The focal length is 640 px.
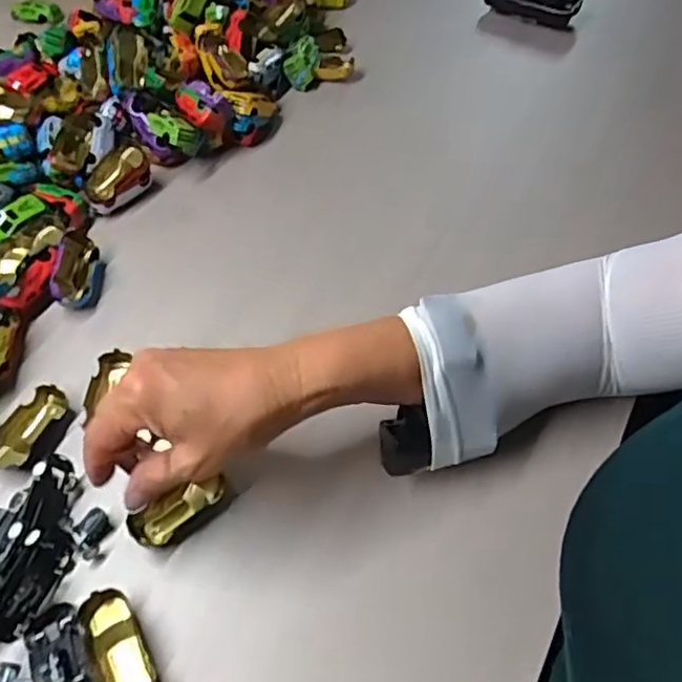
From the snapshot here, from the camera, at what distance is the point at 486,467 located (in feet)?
1.393

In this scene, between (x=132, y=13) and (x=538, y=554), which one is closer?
(x=538, y=554)

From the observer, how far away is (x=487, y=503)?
0.417 meters

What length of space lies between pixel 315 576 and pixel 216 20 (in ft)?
1.828

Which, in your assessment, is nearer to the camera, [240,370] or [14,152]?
[240,370]

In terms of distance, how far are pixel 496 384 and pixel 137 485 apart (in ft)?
0.718

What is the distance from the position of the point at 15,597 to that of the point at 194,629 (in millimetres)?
103

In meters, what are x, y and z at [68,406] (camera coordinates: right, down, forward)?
(-0.197, 0.047, 0.474)

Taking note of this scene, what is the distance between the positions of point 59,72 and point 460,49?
42.7cm

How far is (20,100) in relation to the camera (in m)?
0.619

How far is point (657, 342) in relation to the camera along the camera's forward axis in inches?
13.87

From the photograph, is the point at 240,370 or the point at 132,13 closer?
the point at 240,370

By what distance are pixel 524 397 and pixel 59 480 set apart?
1.007ft

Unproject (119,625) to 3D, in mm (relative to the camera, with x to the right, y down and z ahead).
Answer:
(-129, 167, 384)

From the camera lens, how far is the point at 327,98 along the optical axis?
690 millimetres

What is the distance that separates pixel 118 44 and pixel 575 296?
0.502 meters

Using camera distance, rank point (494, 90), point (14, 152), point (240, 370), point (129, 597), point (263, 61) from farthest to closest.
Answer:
point (494, 90), point (263, 61), point (14, 152), point (129, 597), point (240, 370)

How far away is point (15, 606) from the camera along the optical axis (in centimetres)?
37.2

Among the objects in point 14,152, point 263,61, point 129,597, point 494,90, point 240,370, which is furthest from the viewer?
point 494,90

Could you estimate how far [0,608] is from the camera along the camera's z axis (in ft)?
1.208

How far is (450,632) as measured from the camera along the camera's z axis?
391 millimetres

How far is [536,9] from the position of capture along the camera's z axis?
2.204 ft

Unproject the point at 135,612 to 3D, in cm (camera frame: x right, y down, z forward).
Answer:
(-12.2, 16.1, 39.0)
